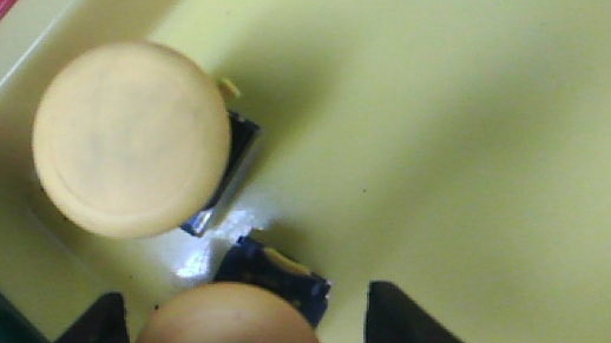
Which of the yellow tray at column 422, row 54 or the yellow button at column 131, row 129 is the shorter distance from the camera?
The yellow button is closer.

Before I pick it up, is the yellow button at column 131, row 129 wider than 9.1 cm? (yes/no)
no

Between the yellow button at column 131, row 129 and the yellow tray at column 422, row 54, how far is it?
About 0.107 m.

